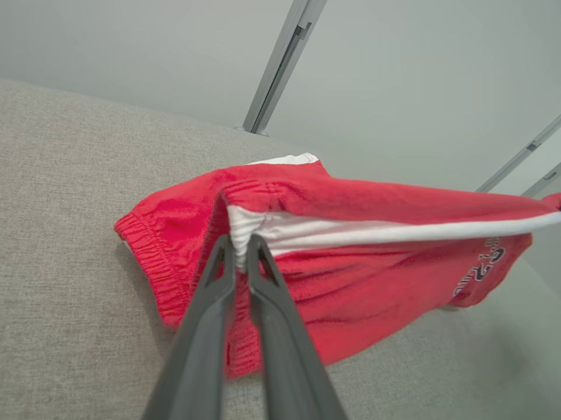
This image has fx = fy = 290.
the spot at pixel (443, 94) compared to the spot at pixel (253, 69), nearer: the spot at pixel (253, 69)
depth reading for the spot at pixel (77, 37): 494mm
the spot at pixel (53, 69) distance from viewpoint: 513mm
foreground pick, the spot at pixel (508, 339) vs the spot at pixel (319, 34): the spot at pixel (508, 339)
